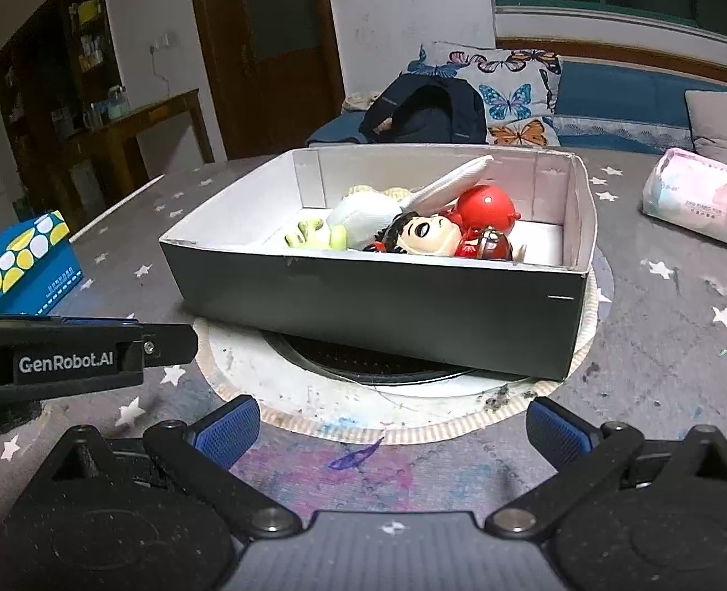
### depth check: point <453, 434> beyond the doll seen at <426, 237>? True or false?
False

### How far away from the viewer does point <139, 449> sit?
8.0 cm or so.

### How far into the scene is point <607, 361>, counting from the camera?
About 20.8 cm from the camera.

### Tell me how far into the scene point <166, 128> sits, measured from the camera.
I'd say 239.8 cm.

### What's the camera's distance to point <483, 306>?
19.4 cm.

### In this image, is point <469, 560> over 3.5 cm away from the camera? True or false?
True

